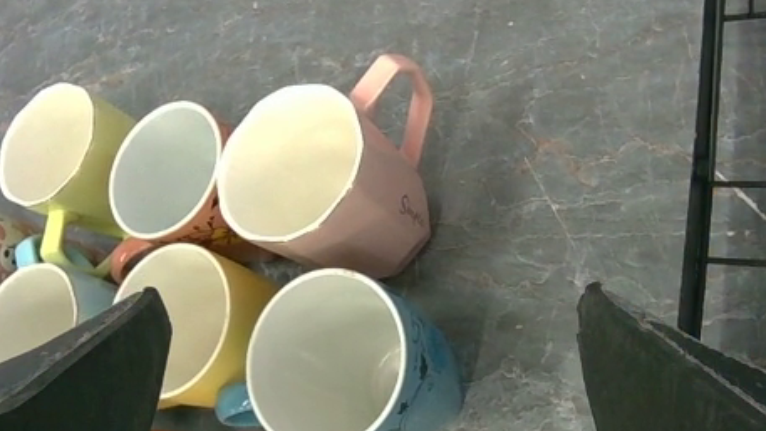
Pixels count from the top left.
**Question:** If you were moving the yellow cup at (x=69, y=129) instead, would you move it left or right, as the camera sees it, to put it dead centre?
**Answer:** right

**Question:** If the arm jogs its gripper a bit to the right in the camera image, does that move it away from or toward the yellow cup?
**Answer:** away from

